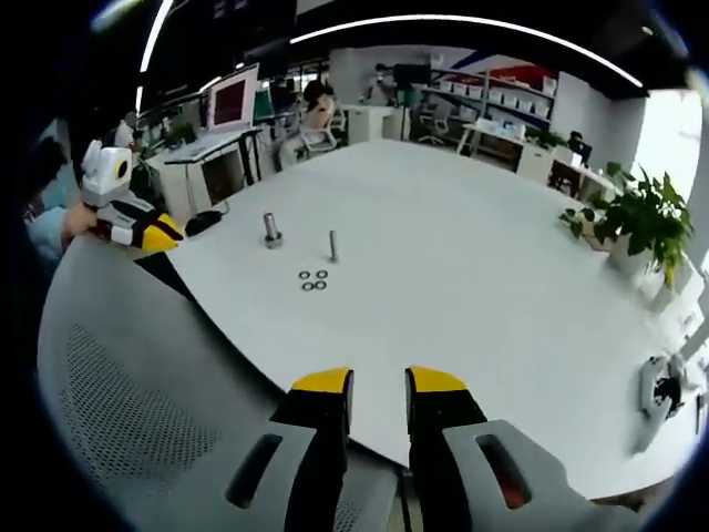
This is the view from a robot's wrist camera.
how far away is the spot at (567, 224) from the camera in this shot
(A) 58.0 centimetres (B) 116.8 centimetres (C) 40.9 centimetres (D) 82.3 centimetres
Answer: A
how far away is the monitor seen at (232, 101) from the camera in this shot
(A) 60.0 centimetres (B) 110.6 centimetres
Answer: A
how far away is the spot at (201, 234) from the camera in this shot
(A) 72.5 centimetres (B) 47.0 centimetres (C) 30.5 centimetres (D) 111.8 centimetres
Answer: B
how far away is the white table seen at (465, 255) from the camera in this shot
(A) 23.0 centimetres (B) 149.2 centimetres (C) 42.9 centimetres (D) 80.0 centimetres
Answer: C
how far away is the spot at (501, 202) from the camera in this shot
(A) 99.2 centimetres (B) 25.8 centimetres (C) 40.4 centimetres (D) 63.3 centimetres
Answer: D
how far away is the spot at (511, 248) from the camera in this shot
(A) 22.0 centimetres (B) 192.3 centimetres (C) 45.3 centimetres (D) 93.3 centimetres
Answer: C
